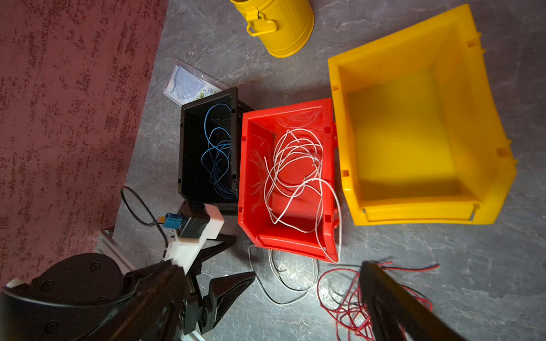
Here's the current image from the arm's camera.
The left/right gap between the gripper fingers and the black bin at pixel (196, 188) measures 5.2 inches to the left.
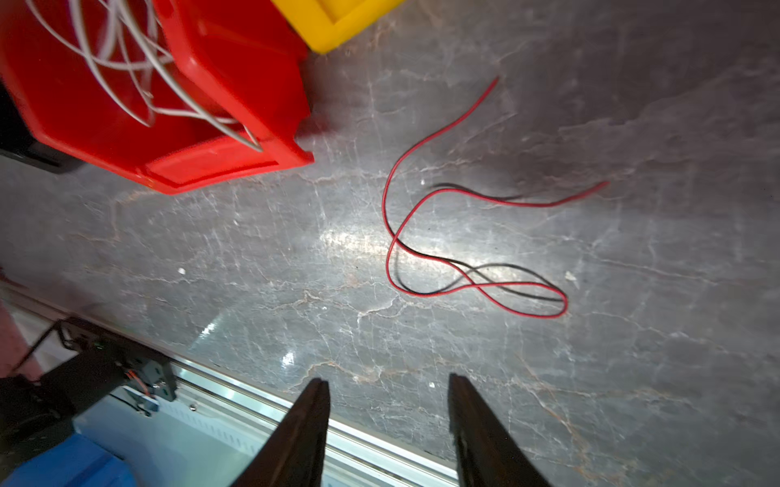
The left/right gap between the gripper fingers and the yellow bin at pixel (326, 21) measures 1.0 inches to the left.
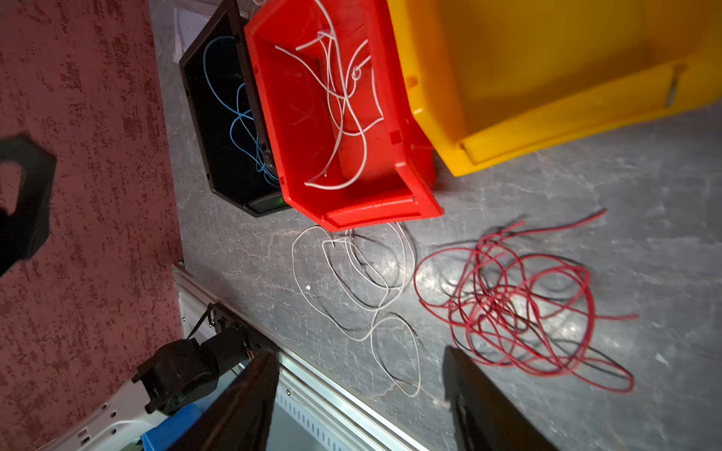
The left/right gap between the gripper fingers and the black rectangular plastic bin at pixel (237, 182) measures 6.0 inches to the left.
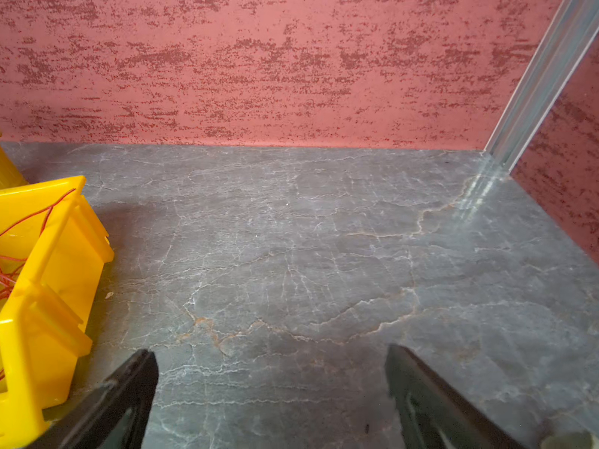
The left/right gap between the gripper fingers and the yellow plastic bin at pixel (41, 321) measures 5.4 inches to the left.
